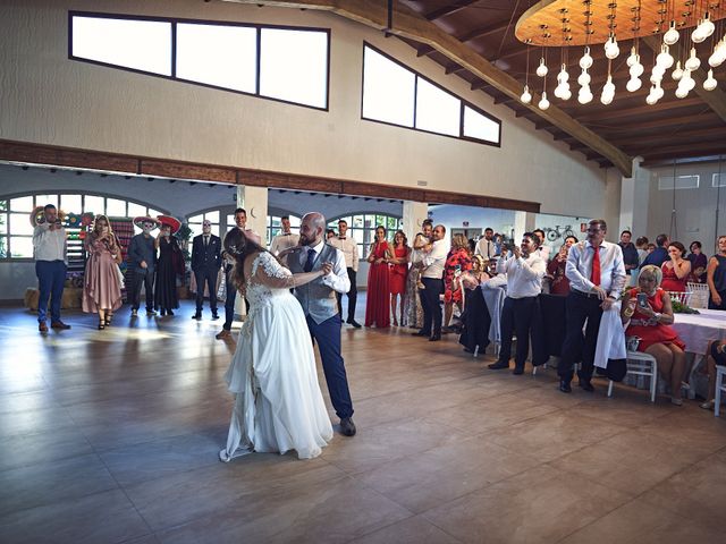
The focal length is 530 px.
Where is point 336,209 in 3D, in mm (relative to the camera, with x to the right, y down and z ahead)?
(-773, -1825, 15289)

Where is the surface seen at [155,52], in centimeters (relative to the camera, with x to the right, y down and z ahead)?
(-311, -330, 793)

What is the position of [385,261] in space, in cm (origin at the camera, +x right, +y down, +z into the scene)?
(35, -17, 841)

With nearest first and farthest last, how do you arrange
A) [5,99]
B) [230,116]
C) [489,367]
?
[489,367]
[5,99]
[230,116]

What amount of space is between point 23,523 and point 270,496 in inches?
44.4

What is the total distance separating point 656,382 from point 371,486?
10.6ft

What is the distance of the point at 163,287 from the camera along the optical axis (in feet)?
30.9

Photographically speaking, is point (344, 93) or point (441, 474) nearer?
point (441, 474)

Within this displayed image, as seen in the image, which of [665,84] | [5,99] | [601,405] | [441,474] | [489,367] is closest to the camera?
[441,474]

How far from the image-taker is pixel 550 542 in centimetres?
241

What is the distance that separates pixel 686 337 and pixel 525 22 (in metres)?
3.76

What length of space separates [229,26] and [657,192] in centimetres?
1145

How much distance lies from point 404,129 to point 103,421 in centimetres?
840

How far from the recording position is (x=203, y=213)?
13.2m

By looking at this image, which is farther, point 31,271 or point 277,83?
point 31,271

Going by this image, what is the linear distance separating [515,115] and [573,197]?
2.94 m

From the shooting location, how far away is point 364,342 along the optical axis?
7070 mm

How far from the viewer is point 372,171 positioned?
1023 centimetres

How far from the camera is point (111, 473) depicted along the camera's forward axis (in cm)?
297

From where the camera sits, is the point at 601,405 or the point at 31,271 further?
the point at 31,271

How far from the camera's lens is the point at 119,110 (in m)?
7.62

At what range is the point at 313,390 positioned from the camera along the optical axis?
3.36 m

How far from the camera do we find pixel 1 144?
684cm
